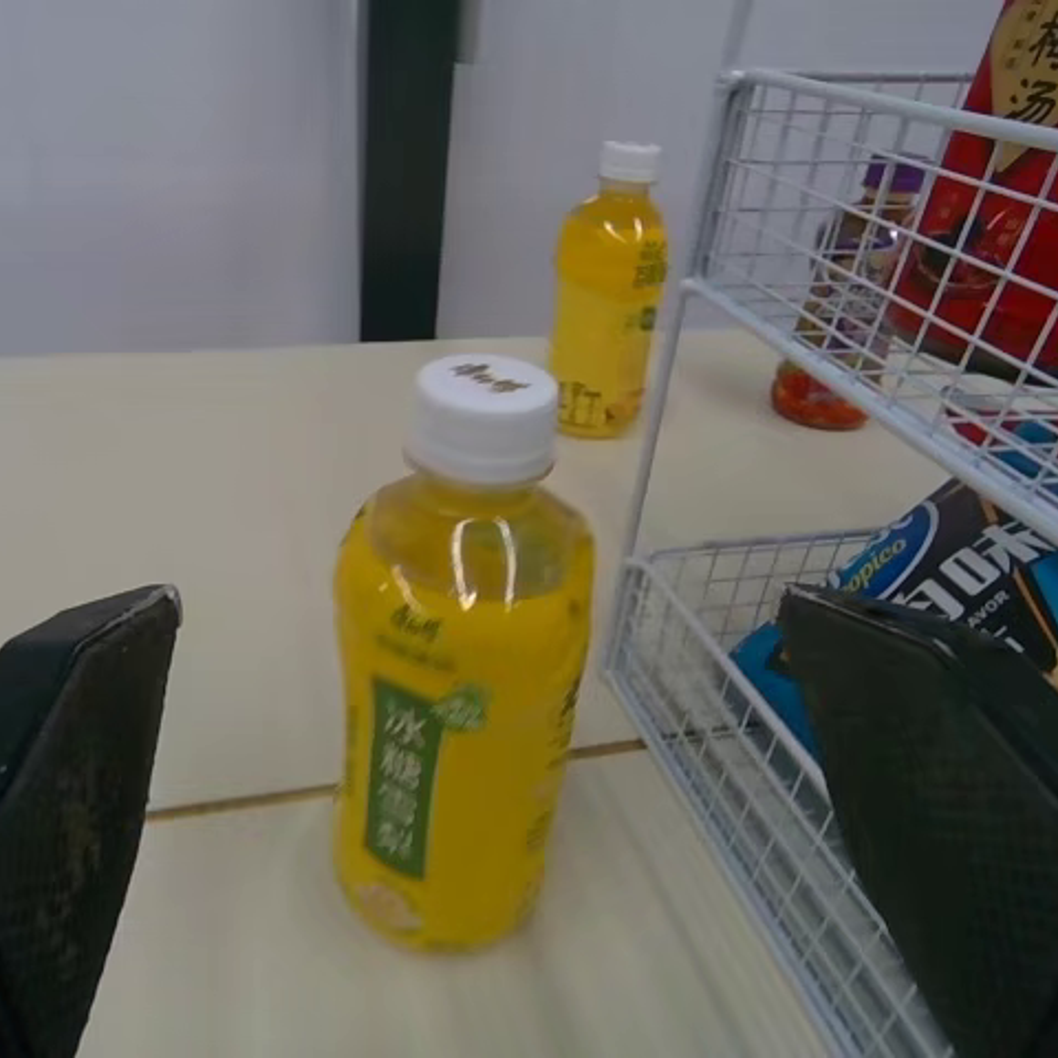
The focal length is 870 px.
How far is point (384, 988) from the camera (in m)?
0.230
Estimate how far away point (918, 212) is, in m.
0.184
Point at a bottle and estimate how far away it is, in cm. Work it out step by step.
Pixel: (459, 660)
Endpoints: (340, 652), (587, 652)
Size in the image = 587 − 340 = 247 px
Physical size ≈ 5.4 cm
Depth = focal length × physical size ÷ size in the image = 870 × 5.4 ÷ 247 = 19.0 cm
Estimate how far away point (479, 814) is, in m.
0.200
